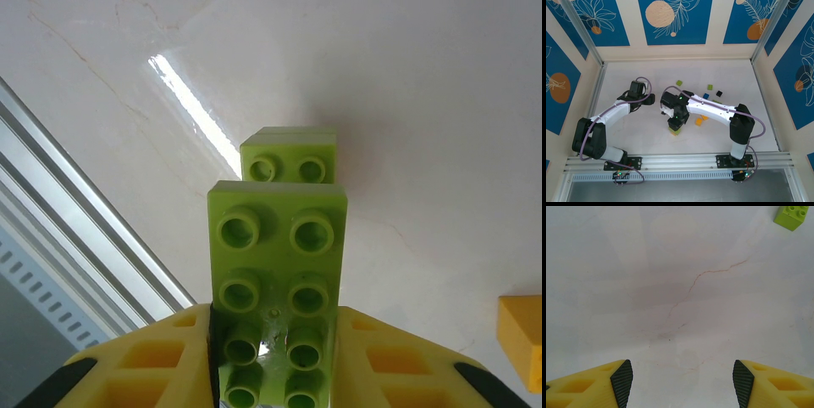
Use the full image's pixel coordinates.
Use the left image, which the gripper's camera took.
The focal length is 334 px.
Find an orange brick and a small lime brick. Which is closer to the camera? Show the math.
Orange brick: at (522, 336), depth ≈ 17.1 cm
Small lime brick: at (287, 156), depth ≈ 10.8 cm
Comparison: 10.8 < 17.1
Closer: small lime brick
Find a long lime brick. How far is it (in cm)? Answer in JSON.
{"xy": [276, 246], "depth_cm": 7.9}
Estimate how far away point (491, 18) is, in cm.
14.7
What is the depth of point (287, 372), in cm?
9.0
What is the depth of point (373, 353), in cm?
7.0
